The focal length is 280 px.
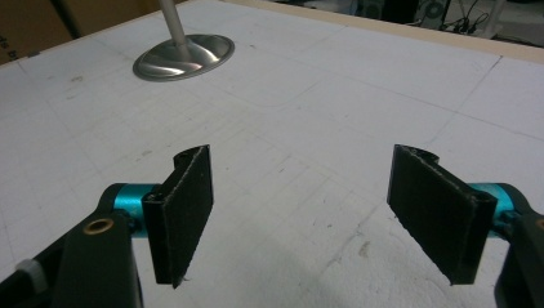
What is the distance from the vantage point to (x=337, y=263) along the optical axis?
161 mm

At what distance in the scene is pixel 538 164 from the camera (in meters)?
0.20

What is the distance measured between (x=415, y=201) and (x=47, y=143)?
13.49 inches

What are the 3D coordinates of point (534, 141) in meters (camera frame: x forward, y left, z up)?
(0.211, -0.199, 0.010)

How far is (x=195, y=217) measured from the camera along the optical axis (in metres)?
0.08

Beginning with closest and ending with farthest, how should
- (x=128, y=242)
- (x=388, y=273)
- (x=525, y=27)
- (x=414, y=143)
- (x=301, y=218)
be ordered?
1. (x=128, y=242)
2. (x=388, y=273)
3. (x=301, y=218)
4. (x=414, y=143)
5. (x=525, y=27)

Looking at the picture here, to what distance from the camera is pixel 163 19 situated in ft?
1.83

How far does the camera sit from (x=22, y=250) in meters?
0.19

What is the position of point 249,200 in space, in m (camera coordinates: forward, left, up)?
(0.203, 0.016, -0.033)

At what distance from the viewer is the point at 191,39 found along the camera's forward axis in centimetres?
42.1

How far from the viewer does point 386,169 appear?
0.21 metres

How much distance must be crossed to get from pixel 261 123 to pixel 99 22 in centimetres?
126.6

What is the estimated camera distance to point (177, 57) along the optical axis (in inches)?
15.06

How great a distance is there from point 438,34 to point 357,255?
35.1 centimetres

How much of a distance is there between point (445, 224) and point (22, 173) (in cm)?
33.2

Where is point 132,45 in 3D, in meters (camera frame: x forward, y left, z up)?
(0.472, 0.237, 0.184)

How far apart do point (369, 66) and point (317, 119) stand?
0.378 ft

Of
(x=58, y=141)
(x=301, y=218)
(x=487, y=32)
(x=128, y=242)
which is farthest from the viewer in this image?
(x=487, y=32)

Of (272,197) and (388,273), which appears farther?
(272,197)

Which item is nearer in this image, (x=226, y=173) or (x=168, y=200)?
(x=168, y=200)

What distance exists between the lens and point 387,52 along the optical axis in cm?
34.4

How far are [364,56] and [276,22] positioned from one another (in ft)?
0.63

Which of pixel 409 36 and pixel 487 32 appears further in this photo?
pixel 487 32
